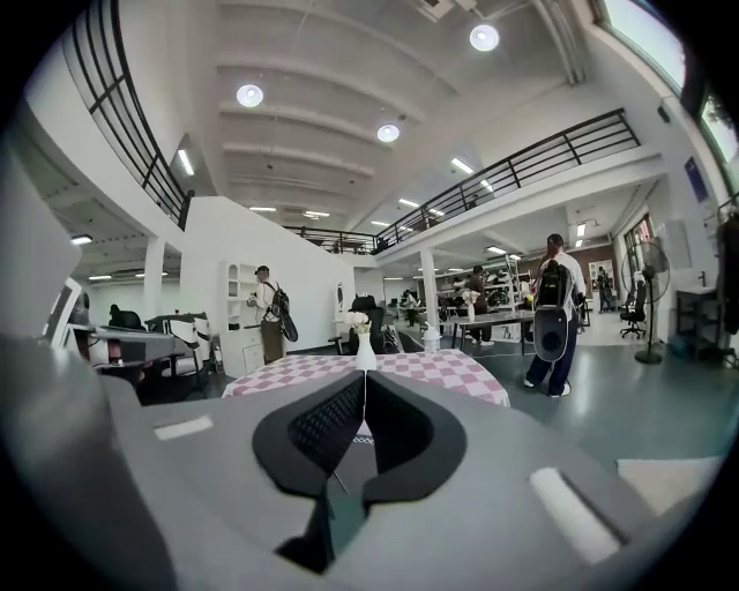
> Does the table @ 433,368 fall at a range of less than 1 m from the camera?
Yes
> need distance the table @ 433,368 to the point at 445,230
Roughly 4.07 m in a straight line.
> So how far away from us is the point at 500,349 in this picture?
Roughly 2.70 m from the viewpoint.
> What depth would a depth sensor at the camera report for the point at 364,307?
Its depth is about 2.32 m.
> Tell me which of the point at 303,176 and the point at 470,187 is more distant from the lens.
That would be the point at 303,176.
